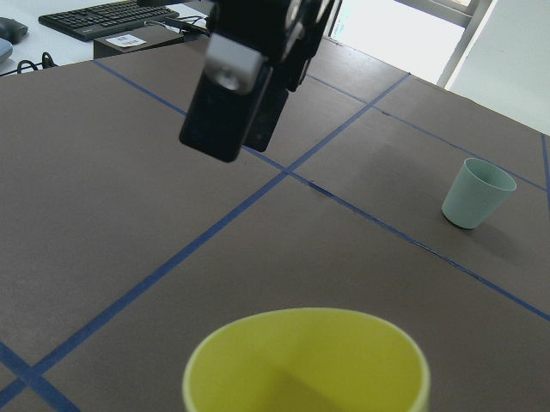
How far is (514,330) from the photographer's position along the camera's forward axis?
0.452 metres

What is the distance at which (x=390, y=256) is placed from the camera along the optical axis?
19.41 inches

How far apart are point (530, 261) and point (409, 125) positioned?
0.385m

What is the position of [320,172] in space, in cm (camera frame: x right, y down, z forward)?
(6.8, -5.2, 60.0)

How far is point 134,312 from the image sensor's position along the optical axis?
0.337 meters

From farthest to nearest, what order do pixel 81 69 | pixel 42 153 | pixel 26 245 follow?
1. pixel 81 69
2. pixel 42 153
3. pixel 26 245

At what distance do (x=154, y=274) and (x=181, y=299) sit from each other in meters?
0.038

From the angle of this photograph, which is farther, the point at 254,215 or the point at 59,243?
the point at 254,215

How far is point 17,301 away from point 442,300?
1.383 feet

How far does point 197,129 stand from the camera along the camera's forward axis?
0.144m

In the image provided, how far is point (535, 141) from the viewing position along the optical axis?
100.9 centimetres

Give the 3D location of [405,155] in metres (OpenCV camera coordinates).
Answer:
(0.238, -0.095, 0.729)

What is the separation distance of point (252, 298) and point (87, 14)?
98.9 cm

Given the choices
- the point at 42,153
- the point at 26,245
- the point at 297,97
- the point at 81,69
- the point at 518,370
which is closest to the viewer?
the point at 26,245

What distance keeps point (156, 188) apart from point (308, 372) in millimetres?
351

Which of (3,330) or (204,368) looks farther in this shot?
(3,330)

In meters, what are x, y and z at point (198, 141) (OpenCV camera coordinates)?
(-0.028, -0.024, 0.145)

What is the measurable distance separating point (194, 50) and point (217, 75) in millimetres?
776

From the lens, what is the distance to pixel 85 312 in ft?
1.069

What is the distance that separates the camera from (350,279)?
1.451 ft

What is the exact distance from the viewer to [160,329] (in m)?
0.333

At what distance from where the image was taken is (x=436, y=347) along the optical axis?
40.0cm

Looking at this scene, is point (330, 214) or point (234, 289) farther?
point (330, 214)
